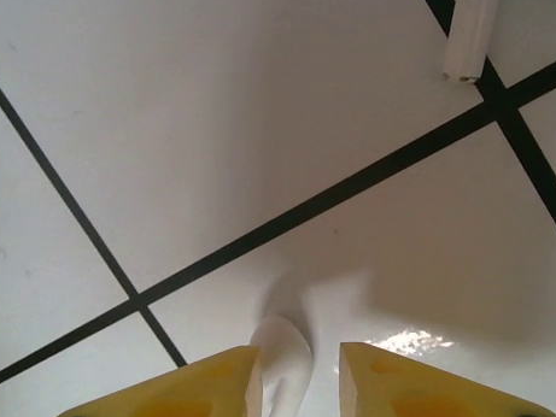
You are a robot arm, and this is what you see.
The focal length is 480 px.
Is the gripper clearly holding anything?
A white object is between or just beyond the yellow fingers, but it isn't clear that they are gripping it.
Would you say the point at (173, 47) sits under 2 inches away from the camera? Write 1 for yes and 0 for no.
0
Can you tell how far the point at (439, 288) is from the camera (inches)? Round it. Just the number.
4
How far away does the point at (158, 124) sit from the point where this was shot (inches)? Round it. Just the number.
4
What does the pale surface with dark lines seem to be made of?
Glossy tiles, probably ceramic
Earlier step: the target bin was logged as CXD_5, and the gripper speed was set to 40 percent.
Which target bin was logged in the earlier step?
CXD_5
I need the actual distance from the spot near (281, 366) to the point at (288, 175), not the on-screen one. Give it in inches. Round it. Just the number.
2
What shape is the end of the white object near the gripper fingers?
Its end is smooth and rounded.
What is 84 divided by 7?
84 divided by 7 is 12.
